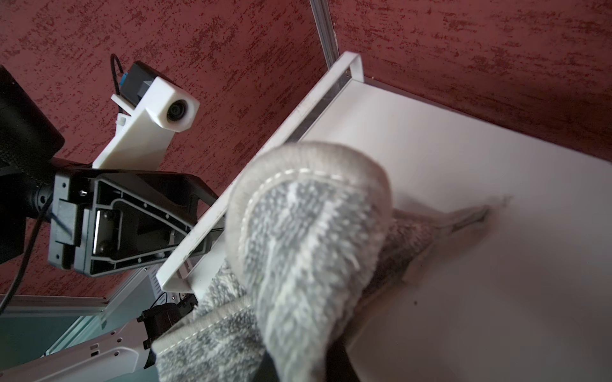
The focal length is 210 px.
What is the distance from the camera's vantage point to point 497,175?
0.378 feet

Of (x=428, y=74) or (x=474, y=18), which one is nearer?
(x=474, y=18)

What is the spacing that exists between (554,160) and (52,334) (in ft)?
3.554

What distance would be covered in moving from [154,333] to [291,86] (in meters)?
0.665

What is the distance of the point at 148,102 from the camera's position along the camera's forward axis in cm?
16.6

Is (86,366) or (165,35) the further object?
(165,35)

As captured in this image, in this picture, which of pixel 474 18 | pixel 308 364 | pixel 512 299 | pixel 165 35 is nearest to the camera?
pixel 308 364

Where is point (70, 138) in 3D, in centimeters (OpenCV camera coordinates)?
(-45.8, -8.8, 42.3)

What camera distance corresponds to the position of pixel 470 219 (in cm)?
10.9

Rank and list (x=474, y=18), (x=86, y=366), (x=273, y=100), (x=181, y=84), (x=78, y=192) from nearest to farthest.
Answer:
(x=78, y=192)
(x=86, y=366)
(x=474, y=18)
(x=181, y=84)
(x=273, y=100)

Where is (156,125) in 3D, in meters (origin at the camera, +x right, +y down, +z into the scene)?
(-0.122, -0.048, 0.179)

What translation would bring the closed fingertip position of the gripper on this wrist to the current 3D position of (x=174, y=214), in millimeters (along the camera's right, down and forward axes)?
(-91, -33, 56)

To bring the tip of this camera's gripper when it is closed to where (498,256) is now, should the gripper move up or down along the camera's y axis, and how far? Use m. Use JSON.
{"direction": "up", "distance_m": 0.020}

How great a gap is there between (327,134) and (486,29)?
42.6cm

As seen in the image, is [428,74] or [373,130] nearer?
[373,130]

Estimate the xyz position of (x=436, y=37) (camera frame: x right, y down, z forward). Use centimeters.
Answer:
(28.0, -28.9, 44.5)

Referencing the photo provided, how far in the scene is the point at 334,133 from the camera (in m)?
0.165

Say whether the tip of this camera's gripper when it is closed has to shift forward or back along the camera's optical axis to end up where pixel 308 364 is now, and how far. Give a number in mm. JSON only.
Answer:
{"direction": "back", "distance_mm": 43}

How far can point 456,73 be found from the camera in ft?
1.534

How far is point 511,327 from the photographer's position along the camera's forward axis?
91 millimetres

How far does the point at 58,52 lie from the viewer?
36.0 centimetres

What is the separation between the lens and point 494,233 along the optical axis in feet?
0.346

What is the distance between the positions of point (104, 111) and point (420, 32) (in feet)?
2.225

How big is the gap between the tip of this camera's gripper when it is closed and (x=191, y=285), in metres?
0.104

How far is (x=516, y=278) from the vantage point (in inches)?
3.79

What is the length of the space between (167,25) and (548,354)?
61.9cm

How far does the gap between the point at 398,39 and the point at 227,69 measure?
1.387 ft
